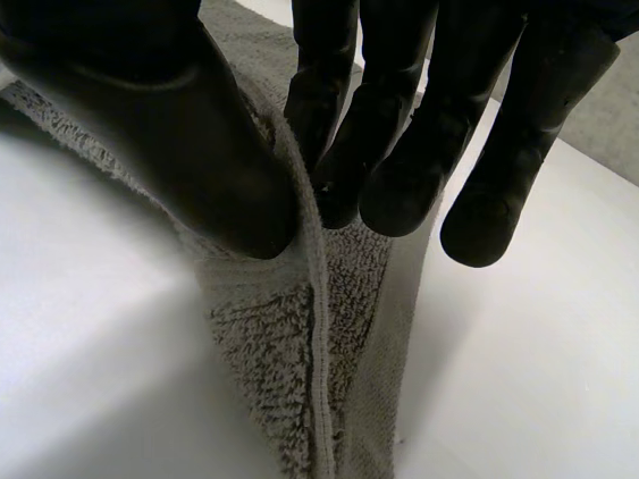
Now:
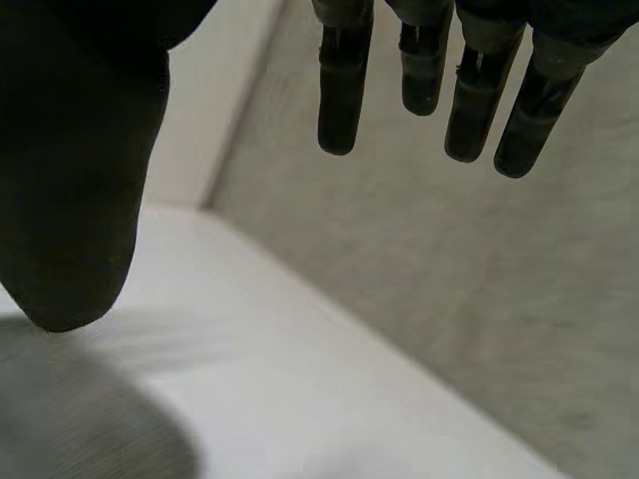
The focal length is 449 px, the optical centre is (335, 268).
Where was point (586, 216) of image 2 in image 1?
out of view
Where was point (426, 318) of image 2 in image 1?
out of view
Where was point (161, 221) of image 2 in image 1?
out of view
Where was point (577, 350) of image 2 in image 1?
out of view
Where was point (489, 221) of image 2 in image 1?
out of view
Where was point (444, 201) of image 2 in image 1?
out of view
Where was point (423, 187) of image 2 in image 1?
out of view
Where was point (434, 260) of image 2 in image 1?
out of view
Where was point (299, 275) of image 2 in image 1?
out of view
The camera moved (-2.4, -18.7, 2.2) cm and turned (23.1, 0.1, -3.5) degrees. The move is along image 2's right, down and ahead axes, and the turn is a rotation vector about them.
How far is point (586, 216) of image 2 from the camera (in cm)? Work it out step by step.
Match in image 1: out of view, so can't triangulate
Depth by eye ≈ 56.3 cm
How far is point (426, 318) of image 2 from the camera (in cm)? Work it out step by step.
Match in image 1: out of view, so can't triangulate
Depth by eye ≈ 68.4 cm
